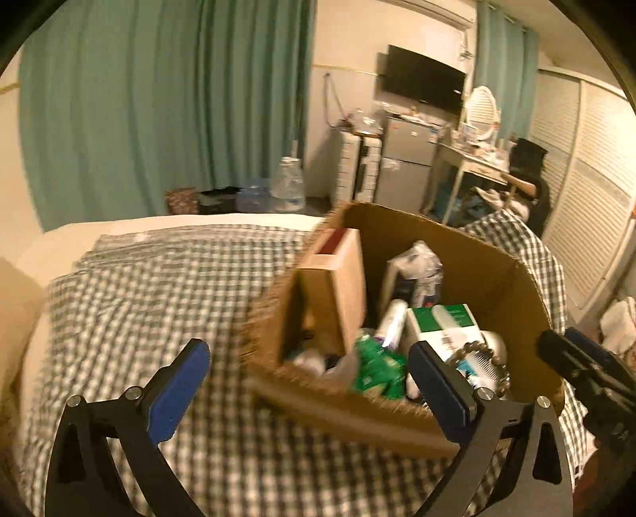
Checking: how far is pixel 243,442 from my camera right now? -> The distance from the camera to pixel 243,442 is 21.1 centimetres.
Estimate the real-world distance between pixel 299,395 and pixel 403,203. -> The distance separating pixel 299,395 and pixel 403,203 is roughly 184.9 centimetres.
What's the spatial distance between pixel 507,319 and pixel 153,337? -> The vector from pixel 507,319 to pixel 153,337 has a length of 48.9 centimetres.
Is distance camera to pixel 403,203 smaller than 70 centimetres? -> no
